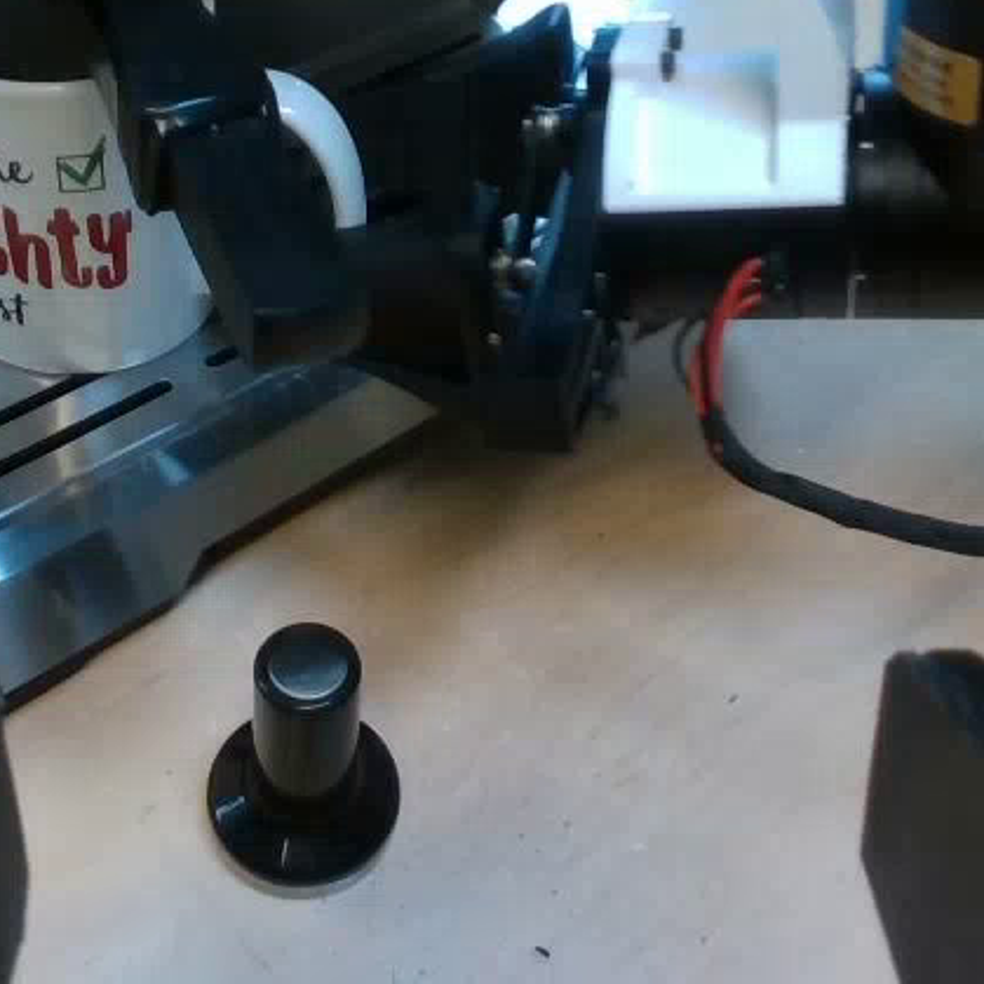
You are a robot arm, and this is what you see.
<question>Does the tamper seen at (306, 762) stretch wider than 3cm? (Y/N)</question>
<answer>Y</answer>
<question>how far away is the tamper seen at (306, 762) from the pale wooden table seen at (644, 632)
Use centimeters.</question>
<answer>12.7cm</answer>
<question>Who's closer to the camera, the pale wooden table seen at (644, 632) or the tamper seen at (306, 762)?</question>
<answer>the tamper</answer>
